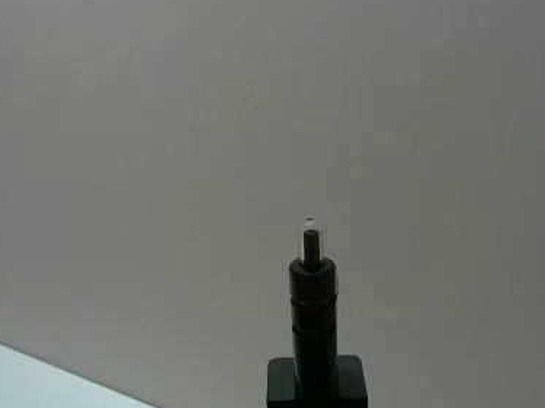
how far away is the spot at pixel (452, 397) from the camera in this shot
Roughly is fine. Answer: roughly 38 cm
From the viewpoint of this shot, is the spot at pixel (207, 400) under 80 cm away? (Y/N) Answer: Y
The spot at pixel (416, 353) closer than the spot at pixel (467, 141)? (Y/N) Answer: N
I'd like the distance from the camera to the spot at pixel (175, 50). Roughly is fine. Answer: roughly 44 cm
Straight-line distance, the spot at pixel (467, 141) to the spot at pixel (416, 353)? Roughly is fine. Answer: roughly 15 cm
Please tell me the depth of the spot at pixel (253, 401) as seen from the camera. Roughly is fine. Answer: roughly 49 cm
